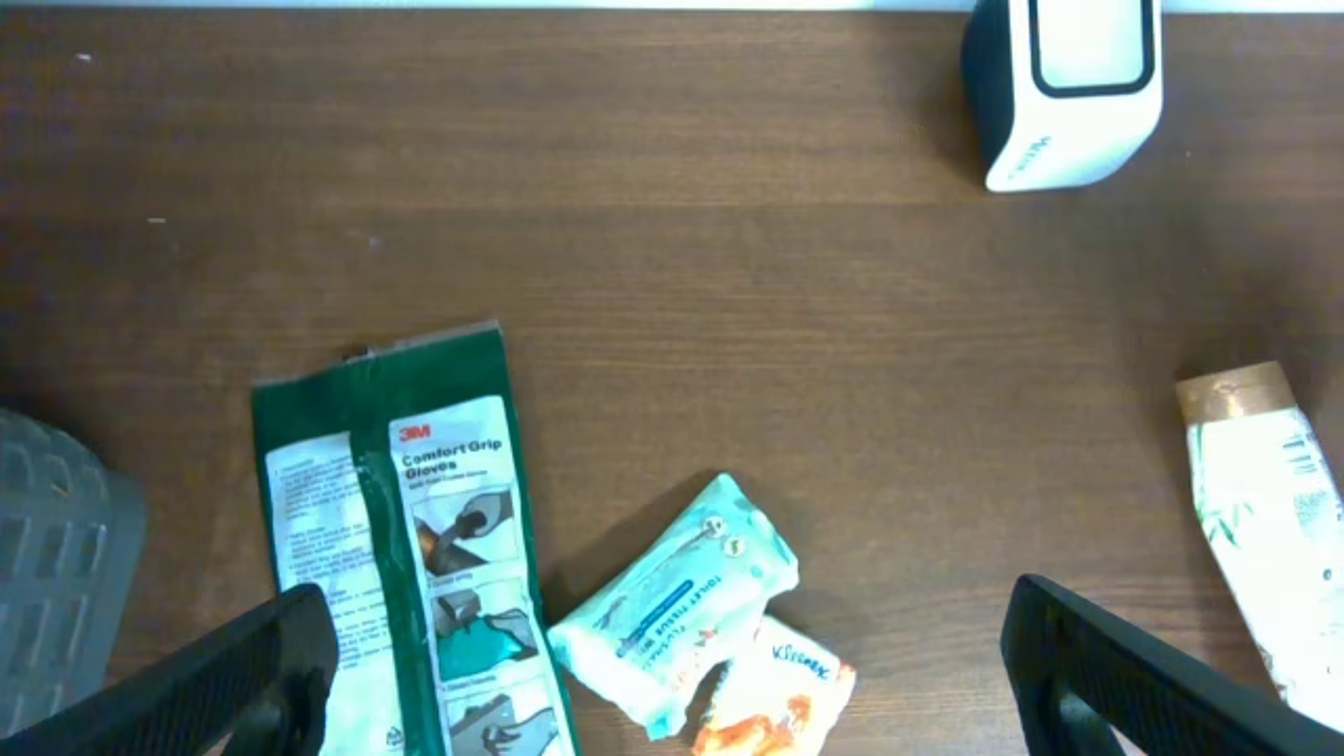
the wipes pack at (x=668, y=620) overall length: 11.5 cm
the wipes pack at (x=668, y=620) width across: 6.1 cm
camera-to-wipes pack at (x=668, y=620) distance: 31.9 cm
